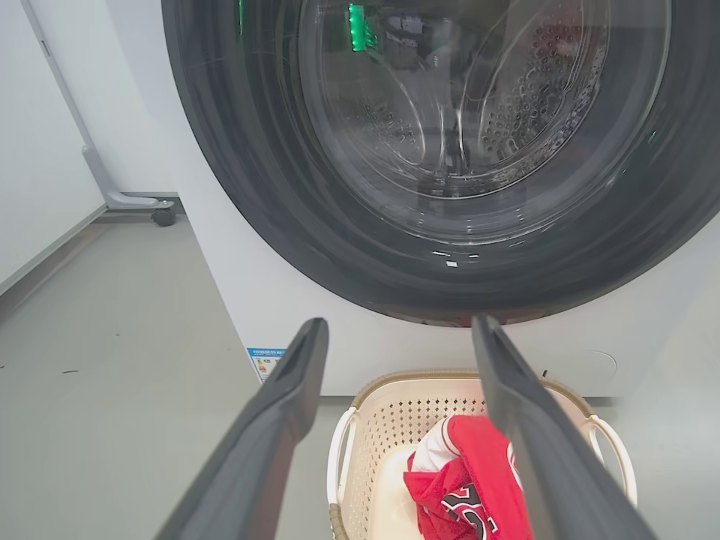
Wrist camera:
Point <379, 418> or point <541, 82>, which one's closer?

Point <541, 82>

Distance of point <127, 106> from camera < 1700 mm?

Yes

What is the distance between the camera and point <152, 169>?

994 mm

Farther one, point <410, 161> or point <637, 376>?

Point <637, 376>

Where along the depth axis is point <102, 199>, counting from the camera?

1011 mm

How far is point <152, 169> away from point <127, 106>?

161 mm

